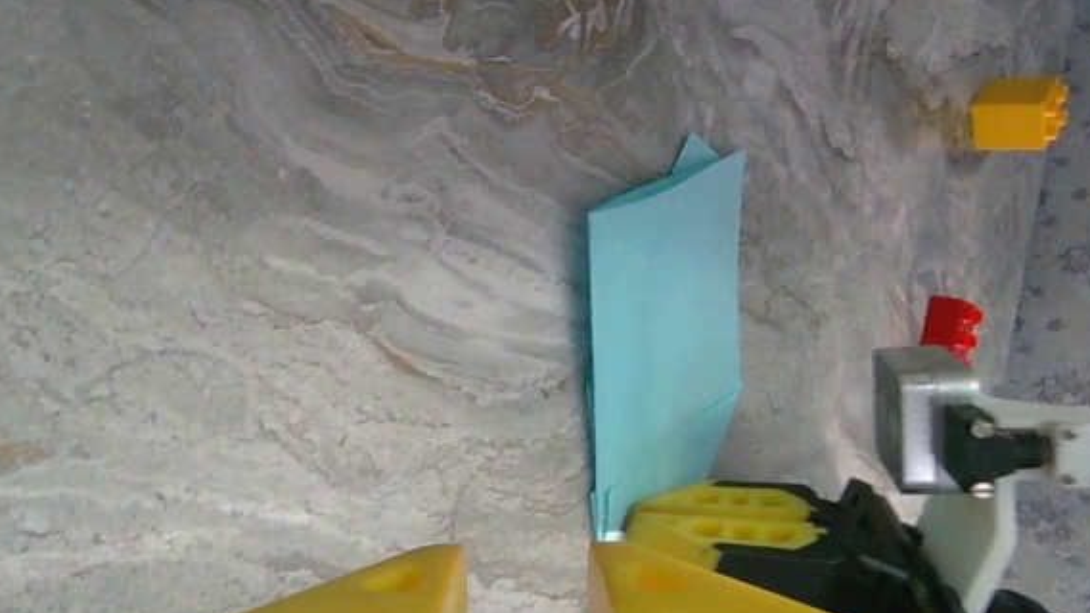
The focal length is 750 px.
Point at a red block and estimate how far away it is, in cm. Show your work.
Location: (953, 318)
Edge pixels: (926, 323), (976, 334)
Size in pixels = √((976 − 926)² + (334 − 323)²) = 51 px
True size ≈ 3.2 cm
Depth = focal length × true size / size in pixels = 750 × 3.2 / 51 = 47.1 cm
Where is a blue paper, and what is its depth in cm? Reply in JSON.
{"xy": [663, 242], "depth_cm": 26.0}
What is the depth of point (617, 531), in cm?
27.5
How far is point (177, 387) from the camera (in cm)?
16.0
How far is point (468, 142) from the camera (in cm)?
20.2
